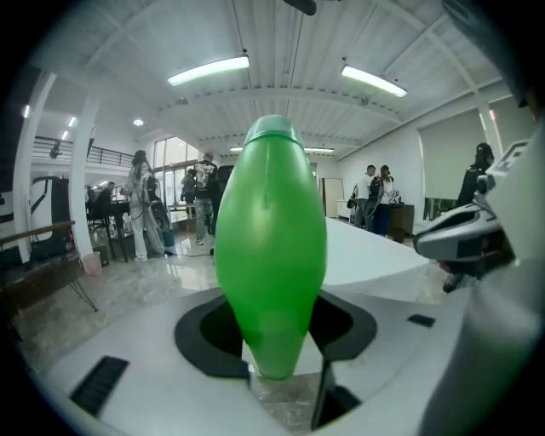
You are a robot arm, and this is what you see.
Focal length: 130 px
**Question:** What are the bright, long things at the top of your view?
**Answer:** They are ceiling lights.

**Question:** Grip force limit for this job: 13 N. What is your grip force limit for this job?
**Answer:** 13 N.

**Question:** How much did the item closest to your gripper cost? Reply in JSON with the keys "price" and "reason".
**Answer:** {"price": null, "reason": "The photo doesn't show what it cost, so I can't tell."}

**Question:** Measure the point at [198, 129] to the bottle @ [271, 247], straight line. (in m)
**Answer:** 4.42

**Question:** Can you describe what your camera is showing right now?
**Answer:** A green bottle-shaped object is right in front of a gripper, with several people standing around a bright, white-walled room behind it.

